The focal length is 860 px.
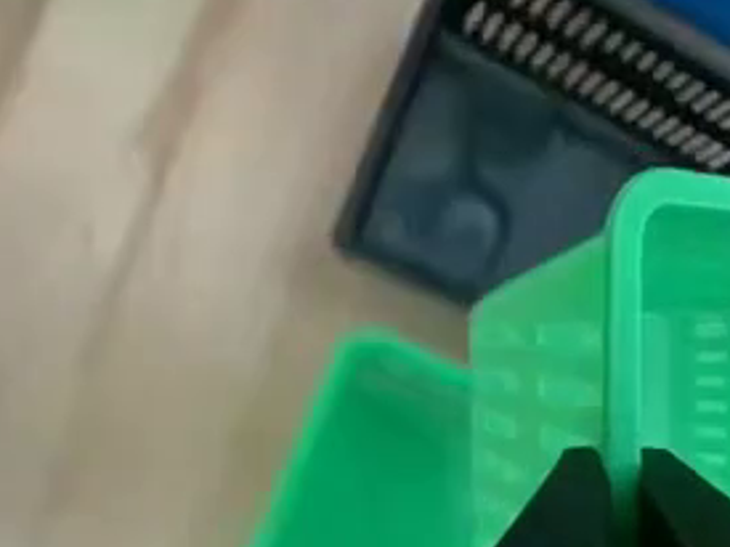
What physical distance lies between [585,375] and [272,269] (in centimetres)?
18.5

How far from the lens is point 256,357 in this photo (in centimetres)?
28.2

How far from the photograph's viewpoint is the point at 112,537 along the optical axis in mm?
268

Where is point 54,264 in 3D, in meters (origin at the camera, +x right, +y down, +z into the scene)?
(-0.089, -0.002, 0.272)

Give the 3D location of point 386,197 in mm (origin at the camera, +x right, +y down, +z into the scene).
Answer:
(8, -25, 294)

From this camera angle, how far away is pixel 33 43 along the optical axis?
0.908 ft

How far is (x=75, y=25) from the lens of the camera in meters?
0.280

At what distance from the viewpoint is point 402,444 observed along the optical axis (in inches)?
11.35

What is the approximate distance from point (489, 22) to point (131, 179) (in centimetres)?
12.6

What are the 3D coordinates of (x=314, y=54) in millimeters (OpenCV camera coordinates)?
(-15, -72, 296)

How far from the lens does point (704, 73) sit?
0.275 meters

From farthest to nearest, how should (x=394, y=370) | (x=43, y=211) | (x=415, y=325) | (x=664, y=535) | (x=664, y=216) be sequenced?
(x=415, y=325) → (x=43, y=211) → (x=394, y=370) → (x=664, y=216) → (x=664, y=535)

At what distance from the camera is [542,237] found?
0.306 metres

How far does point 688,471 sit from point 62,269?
22.1 cm

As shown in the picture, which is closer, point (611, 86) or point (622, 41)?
point (622, 41)

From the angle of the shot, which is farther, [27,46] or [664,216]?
[27,46]

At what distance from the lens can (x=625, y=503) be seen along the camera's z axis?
8.7 cm

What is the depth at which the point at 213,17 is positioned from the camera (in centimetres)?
28.9

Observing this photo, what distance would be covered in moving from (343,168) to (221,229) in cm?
4.4

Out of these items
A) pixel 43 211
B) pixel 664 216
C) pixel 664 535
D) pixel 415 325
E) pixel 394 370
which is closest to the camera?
pixel 664 535

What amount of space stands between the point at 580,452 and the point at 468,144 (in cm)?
21.5

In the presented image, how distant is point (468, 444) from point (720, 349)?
5.32 inches
